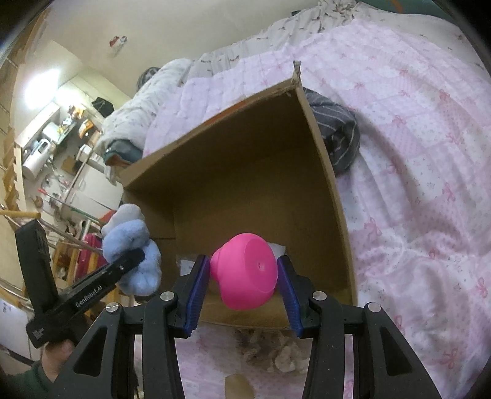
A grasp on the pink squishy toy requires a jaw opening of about 3.9 cm.
